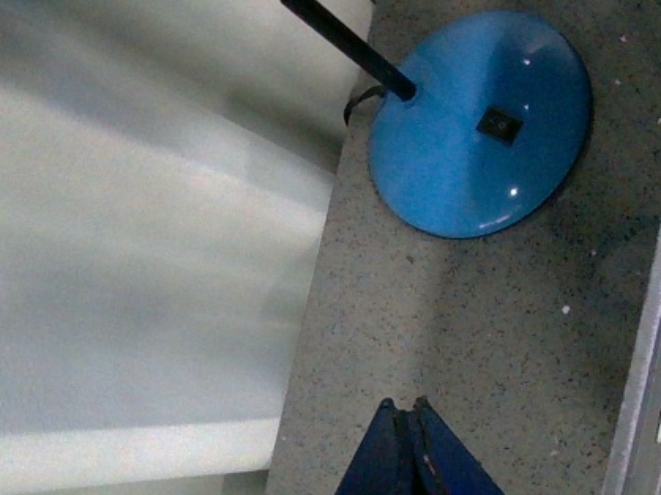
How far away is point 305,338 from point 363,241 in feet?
0.255

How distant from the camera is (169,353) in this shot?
379 mm

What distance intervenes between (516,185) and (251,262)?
199 mm

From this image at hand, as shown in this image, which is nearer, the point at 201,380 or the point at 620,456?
the point at 620,456

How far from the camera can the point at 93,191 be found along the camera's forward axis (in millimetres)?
340

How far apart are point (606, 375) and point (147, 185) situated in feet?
0.857

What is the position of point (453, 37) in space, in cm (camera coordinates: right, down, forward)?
(7.4, -12.6, 38.5)

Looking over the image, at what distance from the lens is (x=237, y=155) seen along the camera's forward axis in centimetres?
38.3

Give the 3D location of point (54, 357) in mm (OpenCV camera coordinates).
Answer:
(-140, 56, 318)

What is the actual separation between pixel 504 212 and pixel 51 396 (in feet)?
0.834

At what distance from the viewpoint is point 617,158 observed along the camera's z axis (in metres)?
0.329

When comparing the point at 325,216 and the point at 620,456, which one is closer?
the point at 620,456

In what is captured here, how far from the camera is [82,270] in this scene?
36.7cm

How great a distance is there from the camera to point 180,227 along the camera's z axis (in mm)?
393

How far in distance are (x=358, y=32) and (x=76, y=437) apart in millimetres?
327

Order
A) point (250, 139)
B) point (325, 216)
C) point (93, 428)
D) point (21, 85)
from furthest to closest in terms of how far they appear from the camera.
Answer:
point (325, 216)
point (250, 139)
point (93, 428)
point (21, 85)

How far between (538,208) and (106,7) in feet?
0.891

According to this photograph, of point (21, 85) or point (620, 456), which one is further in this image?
point (21, 85)

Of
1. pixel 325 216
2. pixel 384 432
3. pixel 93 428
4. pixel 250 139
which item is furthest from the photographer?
pixel 325 216

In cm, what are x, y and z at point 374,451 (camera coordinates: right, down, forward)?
(0.6, 2.7, 8.1)

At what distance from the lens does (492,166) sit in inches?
13.76

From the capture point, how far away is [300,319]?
1.504ft

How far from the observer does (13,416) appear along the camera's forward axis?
283 millimetres
